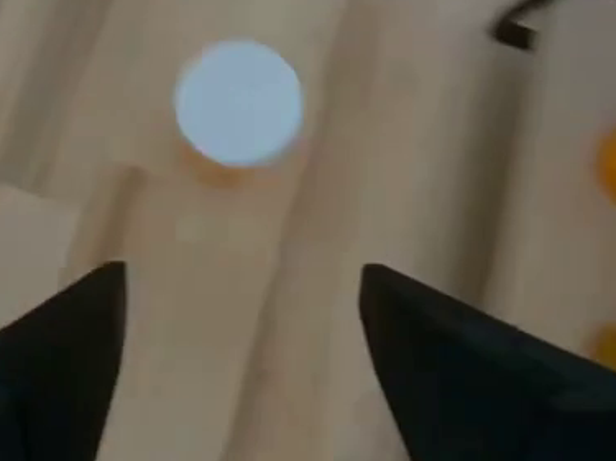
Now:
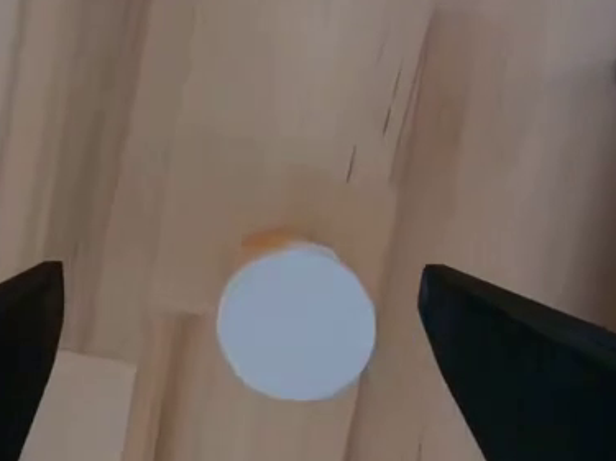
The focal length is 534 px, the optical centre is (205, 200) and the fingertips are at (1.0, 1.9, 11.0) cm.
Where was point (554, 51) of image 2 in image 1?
[444, 7]
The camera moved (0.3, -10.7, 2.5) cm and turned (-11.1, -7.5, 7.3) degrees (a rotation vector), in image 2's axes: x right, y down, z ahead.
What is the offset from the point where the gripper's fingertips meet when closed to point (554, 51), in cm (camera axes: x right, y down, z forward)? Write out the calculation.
In image 1: (444, 7)
Lens distortion: small
With the camera's turn undone = (444, 7) rotated by (11.1, 7.5, -7.3) degrees = (526, -181)
Shift in y = -181 - 51 = -232 px
Pixels from centre = -181 - 200 = -381 px
Depth = (focal length * move down - pixels from centre * move ahead) / shift = (534 * (-10.7) - (-381) * 2.5) / (-232) = (-5713.8 - (-952.5)) / (-232) = -4761.3 / (-232) = 20.5 cm
Right of the camera: about 13.6 cm
Down from the camera: about -5.8 cm
From the fingertips = (right, down, depth) - fingertips = (13.6, -5.8, 20.5) - (1.0, 1.9, 11.0) = (12.6, -7.7, 9.5) cm
Would the fingertips close on that exact spot? no
